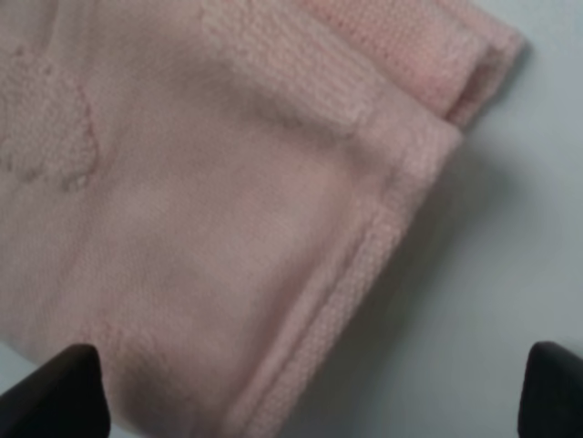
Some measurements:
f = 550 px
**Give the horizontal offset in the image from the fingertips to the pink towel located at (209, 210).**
The horizontal offset in the image from the tool tip to the pink towel located at (209, 210) is 20 millimeters to the left.

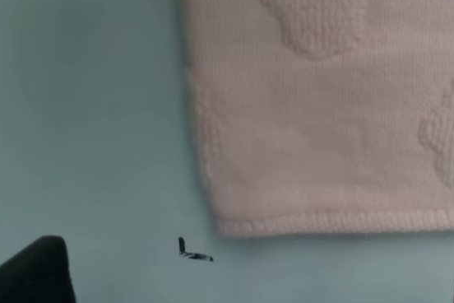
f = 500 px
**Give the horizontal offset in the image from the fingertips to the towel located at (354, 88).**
The horizontal offset in the image from the tool tip to the towel located at (354, 88) is 29 millimeters to the right.

